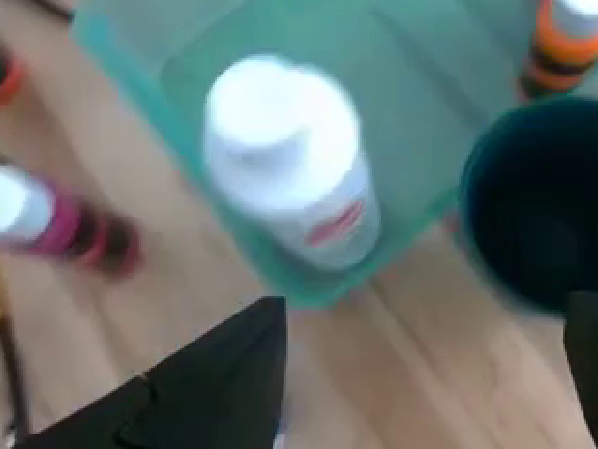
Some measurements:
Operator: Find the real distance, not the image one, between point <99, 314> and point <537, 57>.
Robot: 25.7 cm
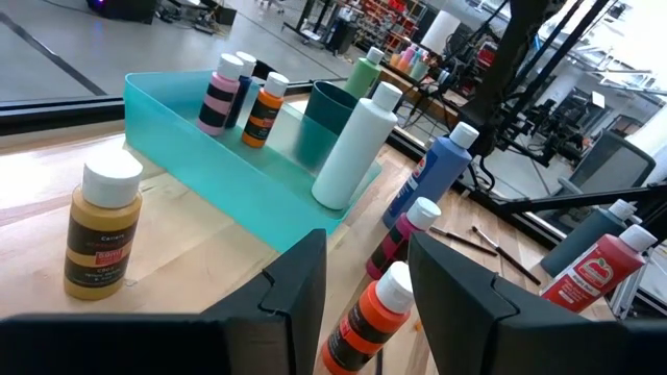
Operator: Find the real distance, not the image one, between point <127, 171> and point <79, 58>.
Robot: 254.8 cm
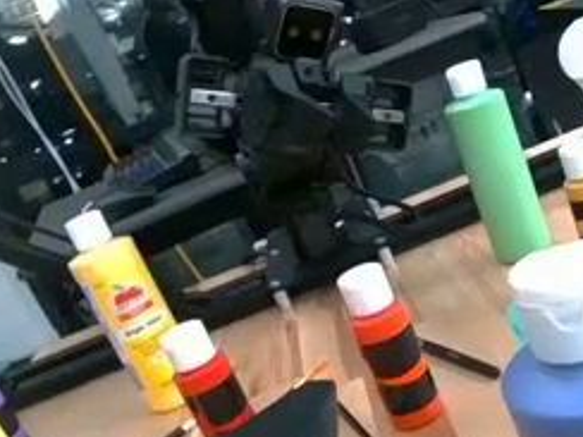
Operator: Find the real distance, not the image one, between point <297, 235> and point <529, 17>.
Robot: 299.1 cm
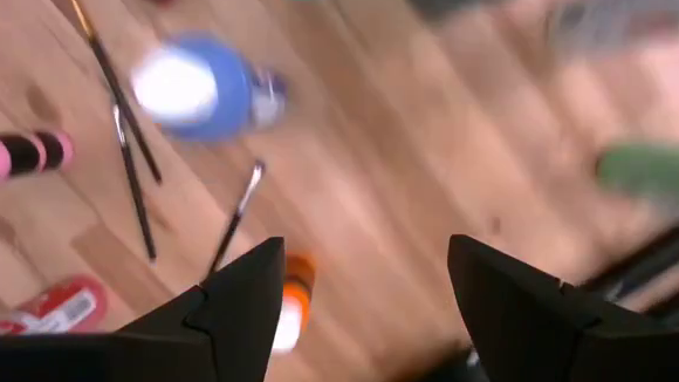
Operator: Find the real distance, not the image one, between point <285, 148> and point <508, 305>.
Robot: 26.2 cm
